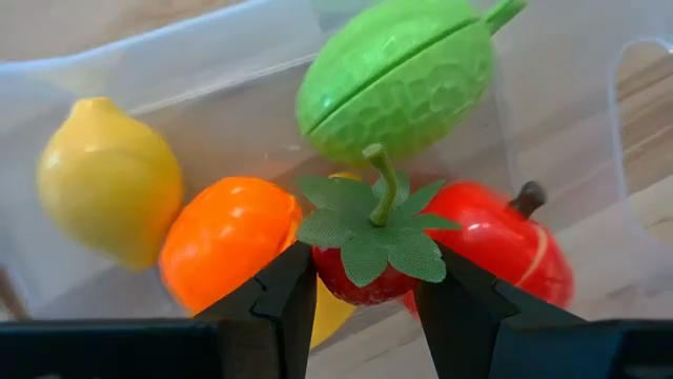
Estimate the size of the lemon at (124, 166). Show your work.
Real size ~ 4.5 cm
Opposite edges: (75, 239), (151, 128)
Apparent size = sqrt((151 - 75)**2 + (239 - 128)**2) = 135 px
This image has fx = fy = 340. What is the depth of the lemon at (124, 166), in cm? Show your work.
Distance from the camera = focal length * real size / apparent size = 340 * 4.5 / 135 = 11.3 cm
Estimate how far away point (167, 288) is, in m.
0.16
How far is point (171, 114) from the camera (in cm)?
14.7
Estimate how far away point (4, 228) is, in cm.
15.2
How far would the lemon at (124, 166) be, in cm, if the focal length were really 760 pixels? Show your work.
Distance from the camera = focal length * real size / apparent size = 760 * 4.5 / 135 = 25.3 cm
